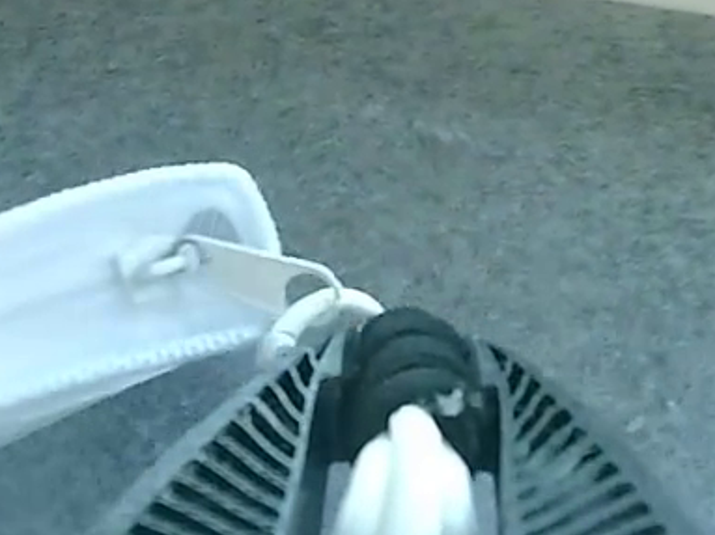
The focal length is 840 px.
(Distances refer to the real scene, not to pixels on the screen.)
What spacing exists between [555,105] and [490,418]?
299 mm

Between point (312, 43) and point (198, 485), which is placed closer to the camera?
point (198, 485)

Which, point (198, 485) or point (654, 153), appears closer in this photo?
point (198, 485)

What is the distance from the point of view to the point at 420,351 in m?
0.123

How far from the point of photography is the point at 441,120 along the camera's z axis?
38.6 centimetres

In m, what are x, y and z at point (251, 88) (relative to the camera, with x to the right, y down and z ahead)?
(-0.051, -0.087, 0.411)

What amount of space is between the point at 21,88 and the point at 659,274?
30.9cm

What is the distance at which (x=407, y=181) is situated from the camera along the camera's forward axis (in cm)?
36.3

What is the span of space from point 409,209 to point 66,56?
20.3 cm

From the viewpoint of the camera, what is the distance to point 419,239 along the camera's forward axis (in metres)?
0.342

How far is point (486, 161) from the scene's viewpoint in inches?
14.43

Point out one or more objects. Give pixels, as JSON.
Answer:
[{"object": "pouch", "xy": [30, 291]}]

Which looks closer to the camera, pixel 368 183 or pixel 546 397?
pixel 546 397

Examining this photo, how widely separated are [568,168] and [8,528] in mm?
246

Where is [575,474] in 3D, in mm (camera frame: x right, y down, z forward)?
(25, 24, 97)

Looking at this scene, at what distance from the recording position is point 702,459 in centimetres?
27.1

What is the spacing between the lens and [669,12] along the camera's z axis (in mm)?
426

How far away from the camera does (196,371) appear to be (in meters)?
0.303
